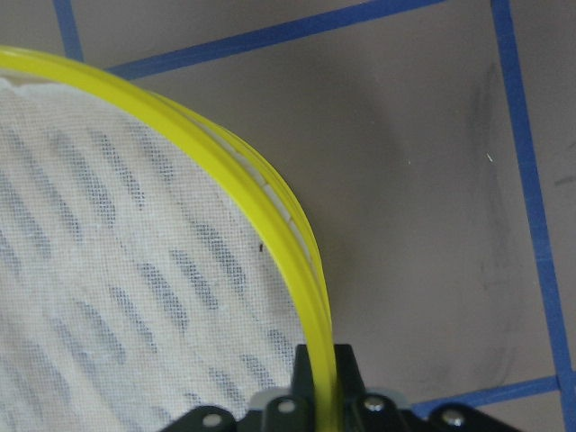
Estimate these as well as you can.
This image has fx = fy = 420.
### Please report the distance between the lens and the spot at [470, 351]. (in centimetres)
25.1

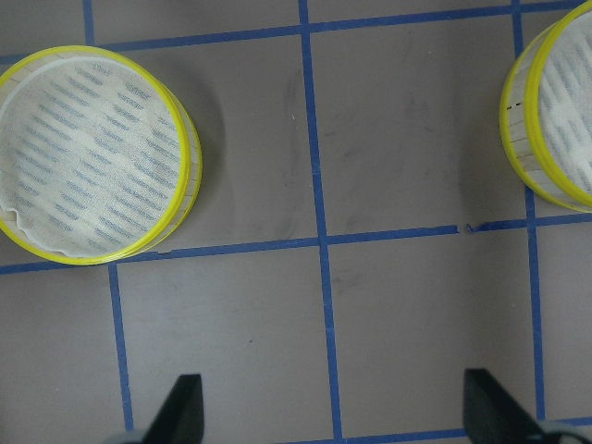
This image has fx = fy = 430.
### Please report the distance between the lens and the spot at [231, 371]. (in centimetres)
49.8

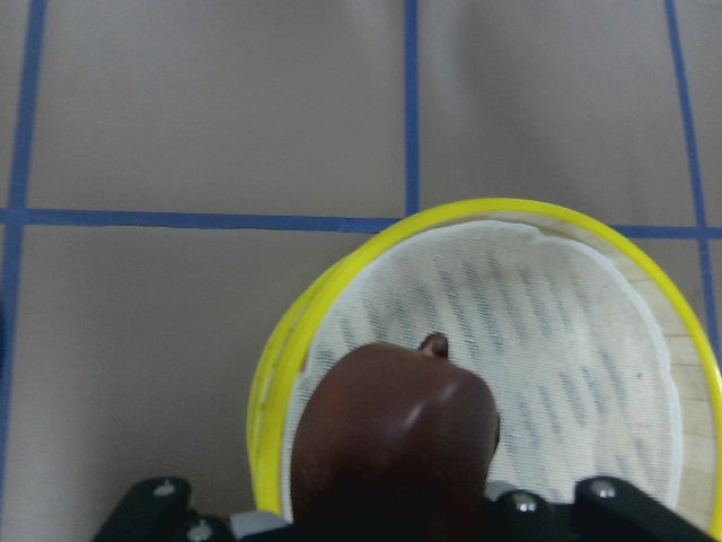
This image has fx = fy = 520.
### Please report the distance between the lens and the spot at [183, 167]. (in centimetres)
31.6

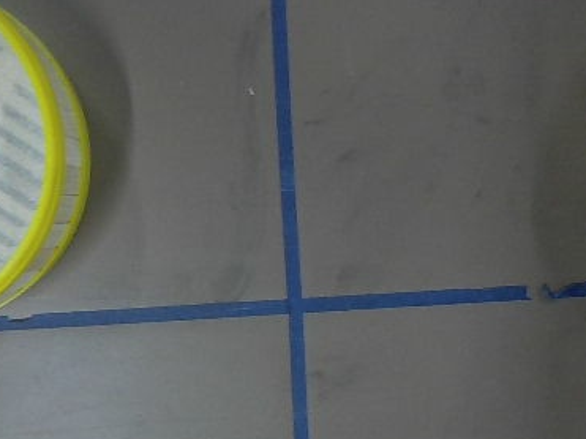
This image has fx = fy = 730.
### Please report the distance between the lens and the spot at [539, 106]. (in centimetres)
47.5

